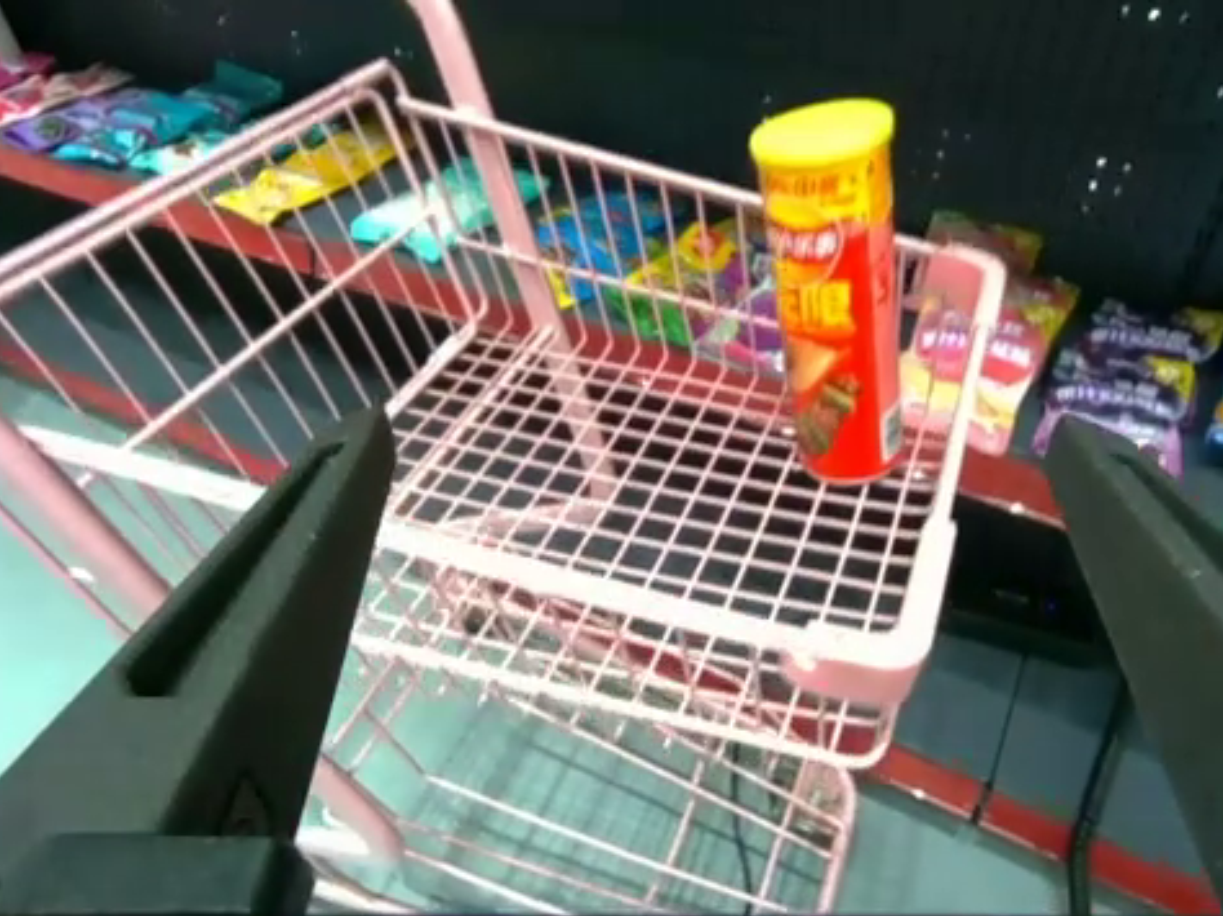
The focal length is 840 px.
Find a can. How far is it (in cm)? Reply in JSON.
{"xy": [821, 145], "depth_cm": 39.5}
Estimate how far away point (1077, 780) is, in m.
0.903
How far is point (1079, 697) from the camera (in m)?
0.964
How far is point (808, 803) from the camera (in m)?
0.896
